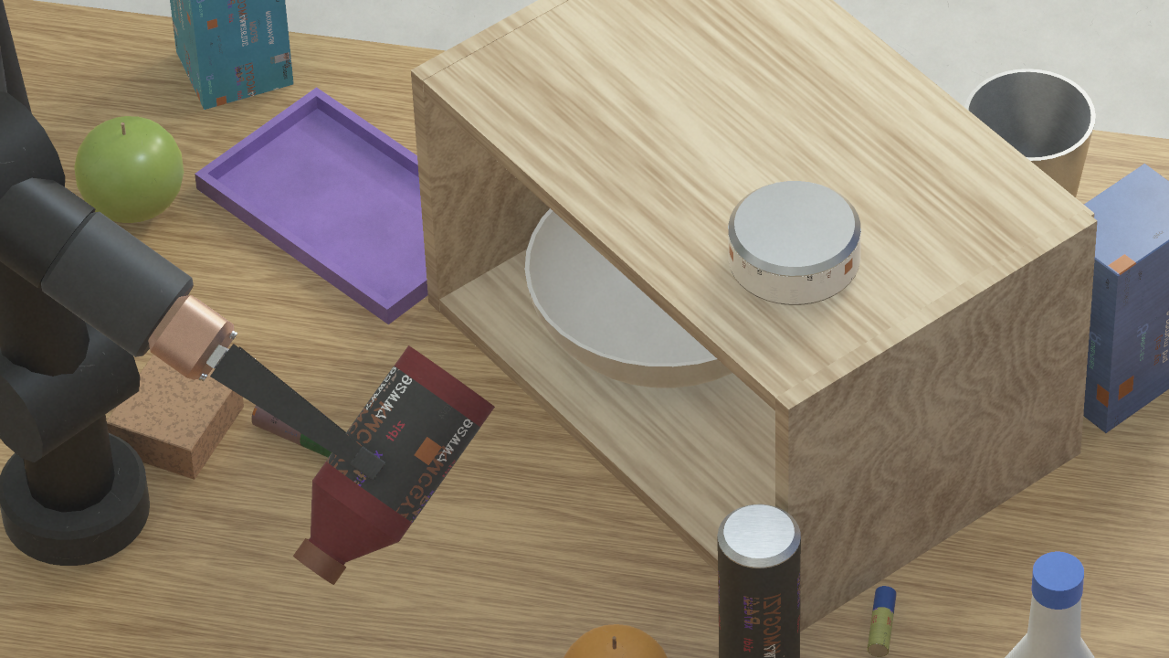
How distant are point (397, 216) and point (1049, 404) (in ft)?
1.709

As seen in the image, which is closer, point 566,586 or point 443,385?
point 443,385

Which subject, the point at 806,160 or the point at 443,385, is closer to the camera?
the point at 443,385

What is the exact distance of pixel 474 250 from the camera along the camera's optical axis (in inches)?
130.10

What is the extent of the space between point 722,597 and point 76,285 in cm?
50.4

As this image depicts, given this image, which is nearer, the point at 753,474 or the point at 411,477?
the point at 411,477

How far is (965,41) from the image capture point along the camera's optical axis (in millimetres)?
4537

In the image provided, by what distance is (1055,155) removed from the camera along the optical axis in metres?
3.258

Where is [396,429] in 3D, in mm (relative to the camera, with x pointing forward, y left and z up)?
(2771, 110, -59)

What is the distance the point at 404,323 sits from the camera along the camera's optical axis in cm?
331.4

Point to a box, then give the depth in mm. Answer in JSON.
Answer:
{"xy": [1129, 299], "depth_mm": 3138}

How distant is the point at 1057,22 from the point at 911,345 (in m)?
1.609

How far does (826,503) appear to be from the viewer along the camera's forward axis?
303.8cm

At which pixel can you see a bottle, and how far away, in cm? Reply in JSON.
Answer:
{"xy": [413, 452], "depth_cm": 277.1}

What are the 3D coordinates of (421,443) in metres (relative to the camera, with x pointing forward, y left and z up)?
(2.771, 0.096, -0.067)

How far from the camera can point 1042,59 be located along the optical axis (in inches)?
177.83

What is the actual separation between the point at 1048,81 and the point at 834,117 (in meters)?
0.257

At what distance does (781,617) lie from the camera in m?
3.024

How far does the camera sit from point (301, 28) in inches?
180.18
